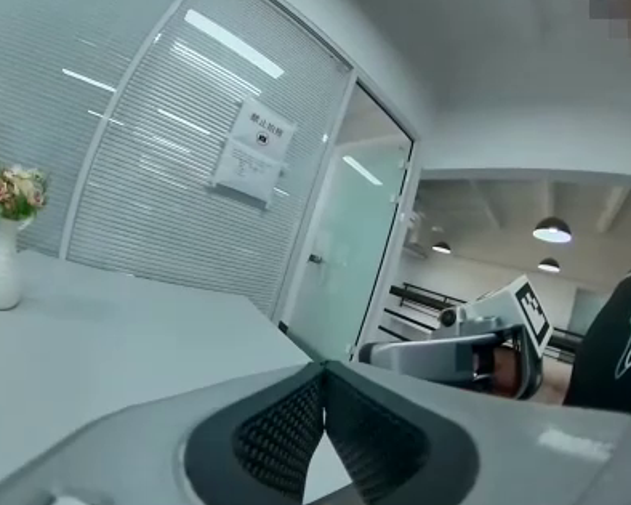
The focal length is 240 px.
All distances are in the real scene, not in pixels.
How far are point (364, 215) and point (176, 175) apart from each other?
63.29 inches

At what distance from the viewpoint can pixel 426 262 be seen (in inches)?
207.97

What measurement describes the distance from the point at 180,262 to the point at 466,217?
5.143 meters

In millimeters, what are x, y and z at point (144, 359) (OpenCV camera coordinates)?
(-377, 238, 454)

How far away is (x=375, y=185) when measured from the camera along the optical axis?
7.050ft

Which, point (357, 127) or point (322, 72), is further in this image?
point (357, 127)

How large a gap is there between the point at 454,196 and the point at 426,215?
100.8 centimetres

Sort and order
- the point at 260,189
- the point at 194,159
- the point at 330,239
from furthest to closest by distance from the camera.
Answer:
the point at 330,239
the point at 260,189
the point at 194,159

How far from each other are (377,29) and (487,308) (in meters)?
2.349

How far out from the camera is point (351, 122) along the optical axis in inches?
68.12

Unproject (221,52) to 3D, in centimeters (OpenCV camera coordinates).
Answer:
(-48.7, -100.2, 96.7)

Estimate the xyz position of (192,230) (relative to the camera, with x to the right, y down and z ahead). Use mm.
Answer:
(-581, -104, 1085)

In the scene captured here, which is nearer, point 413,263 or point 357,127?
point 357,127

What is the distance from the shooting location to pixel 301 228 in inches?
56.74

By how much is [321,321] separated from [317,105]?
6.065ft

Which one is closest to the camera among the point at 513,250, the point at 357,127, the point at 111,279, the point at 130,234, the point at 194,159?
the point at 111,279

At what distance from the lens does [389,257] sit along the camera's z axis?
6.736 ft

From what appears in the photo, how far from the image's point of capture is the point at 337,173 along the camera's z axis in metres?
2.164

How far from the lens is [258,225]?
1.284 metres

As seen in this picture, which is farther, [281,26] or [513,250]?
[513,250]

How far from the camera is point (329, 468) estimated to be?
1.096ft

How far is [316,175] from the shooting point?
1447mm

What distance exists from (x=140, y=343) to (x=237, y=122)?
3.449 feet
